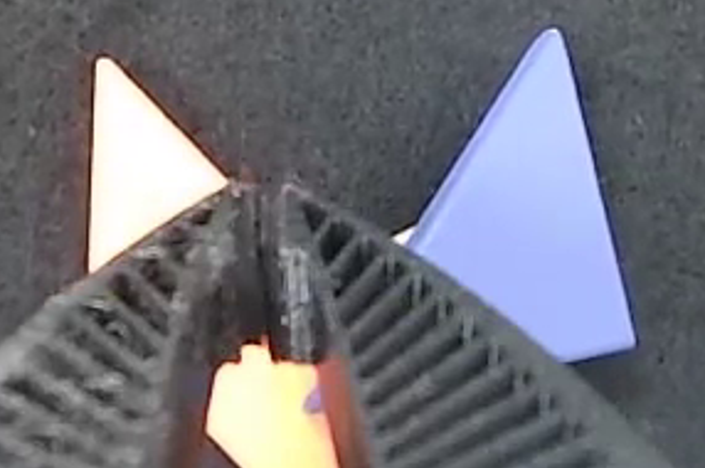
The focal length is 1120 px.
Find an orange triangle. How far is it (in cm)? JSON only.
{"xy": [154, 173], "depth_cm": 16.1}
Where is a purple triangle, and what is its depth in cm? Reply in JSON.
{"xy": [516, 225], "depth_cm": 15.8}
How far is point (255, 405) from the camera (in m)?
0.156
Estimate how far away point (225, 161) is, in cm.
16.9
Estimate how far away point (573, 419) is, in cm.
9.5
